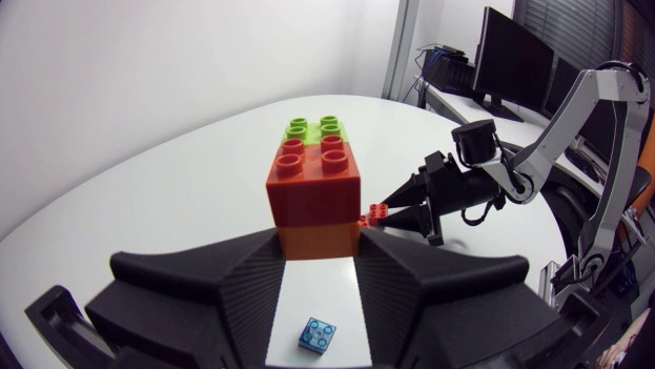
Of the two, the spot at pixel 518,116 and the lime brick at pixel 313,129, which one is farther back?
spot at pixel 518,116
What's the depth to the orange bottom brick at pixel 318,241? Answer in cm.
9.0
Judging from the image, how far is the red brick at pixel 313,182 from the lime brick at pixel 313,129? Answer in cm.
4.4
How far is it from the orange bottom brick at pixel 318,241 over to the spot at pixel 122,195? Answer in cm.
49.1
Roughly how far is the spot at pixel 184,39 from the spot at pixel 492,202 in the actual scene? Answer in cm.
72.7
